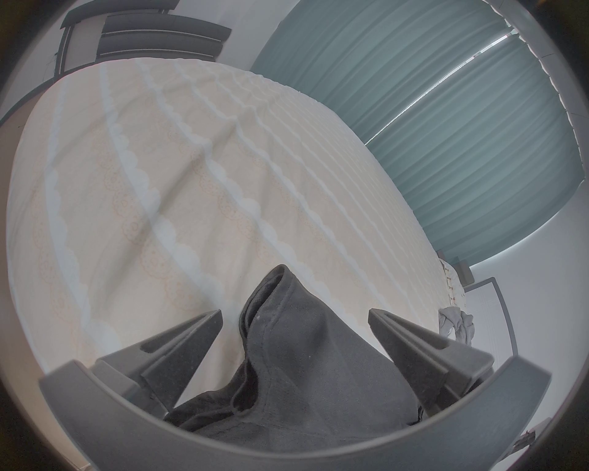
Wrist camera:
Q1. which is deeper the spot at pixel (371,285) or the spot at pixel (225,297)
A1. the spot at pixel (371,285)

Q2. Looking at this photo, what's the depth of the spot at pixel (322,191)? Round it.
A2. 26 cm

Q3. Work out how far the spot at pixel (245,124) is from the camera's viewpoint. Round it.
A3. 22 cm

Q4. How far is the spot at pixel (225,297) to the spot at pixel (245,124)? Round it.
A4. 25 cm

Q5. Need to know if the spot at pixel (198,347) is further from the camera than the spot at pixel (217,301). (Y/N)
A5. N

